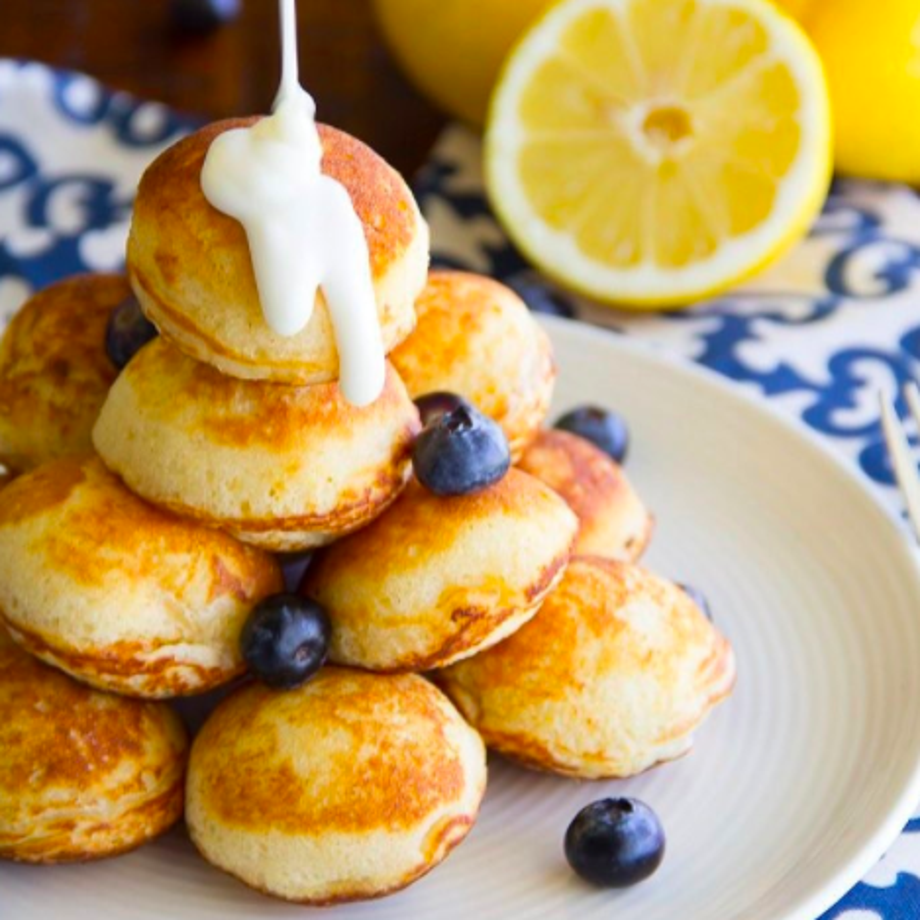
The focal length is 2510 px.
Pixel (257, 250) has a depth from the camera of 35.7 centimeters.
By my estimate, the blueberry near (461, 452) is 38.1 centimeters from the camera.
A string stretched from the blueberry near (461, 452) to the golden pancake puff near (255, 450) would measure 3.1 centimeters.
By my estimate, the golden pancake puff near (255, 450) is 37.6 centimeters from the camera.
